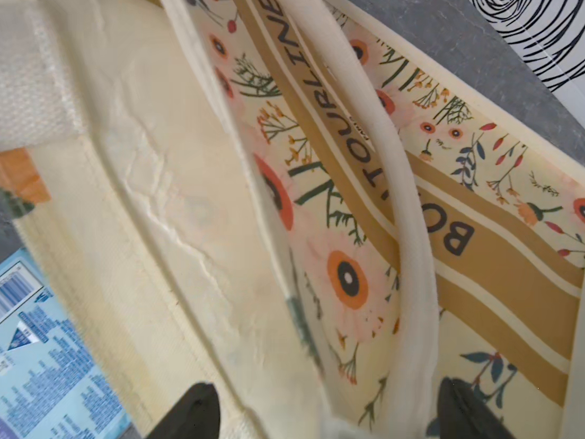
(1) Tell me how much farther the gripper must advance to line up with the blue pack seen at (0, 375). Roughly is fine.
Solution: Close to 9 centimetres.
(2) Left or right of the gripper: the blue pack seen at (0, 375)?
Solution: Left, as far as I can tell.
